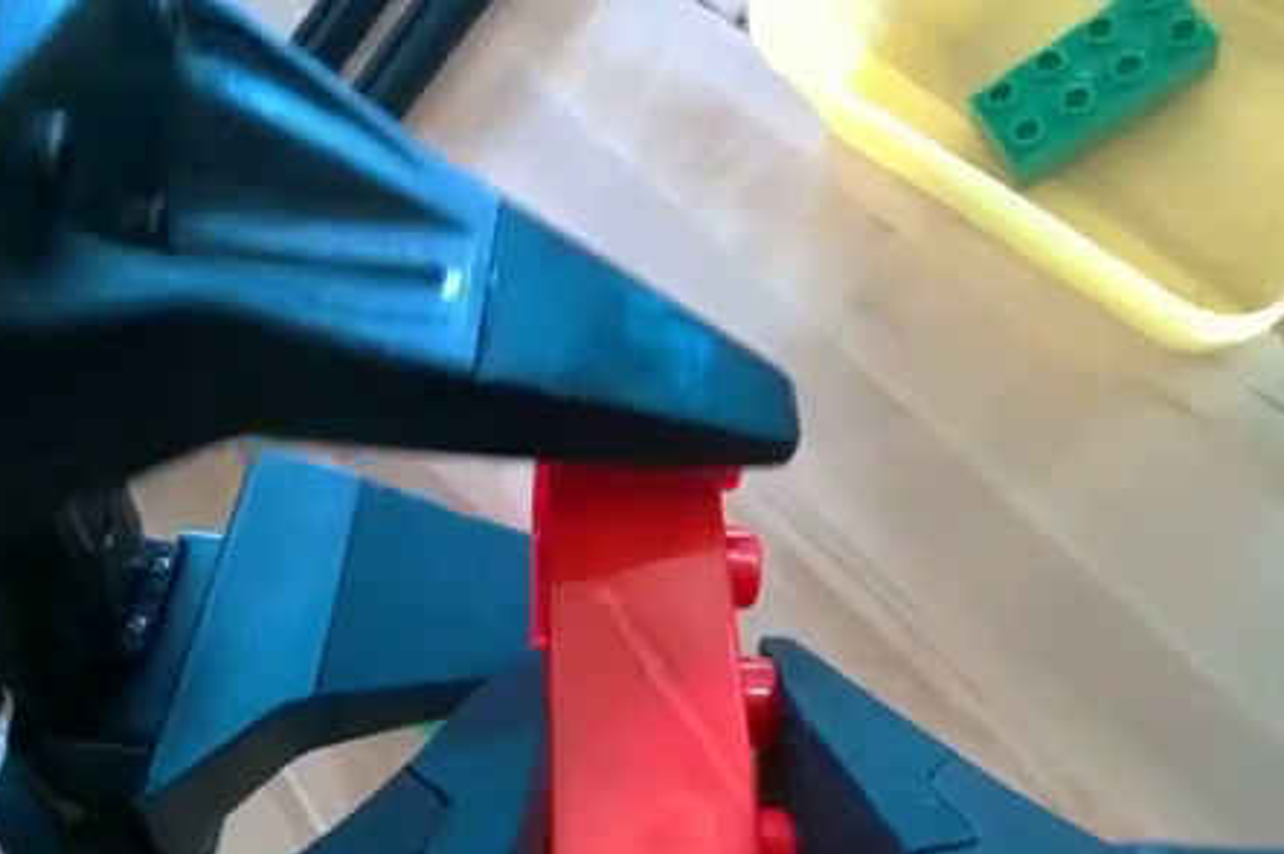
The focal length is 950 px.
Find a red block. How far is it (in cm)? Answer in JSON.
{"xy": [646, 570], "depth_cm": 9.7}
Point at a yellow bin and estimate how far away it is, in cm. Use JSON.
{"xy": [1209, 216], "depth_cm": 29.6}
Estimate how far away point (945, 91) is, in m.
0.336
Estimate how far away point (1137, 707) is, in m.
0.292
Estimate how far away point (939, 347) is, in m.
0.330
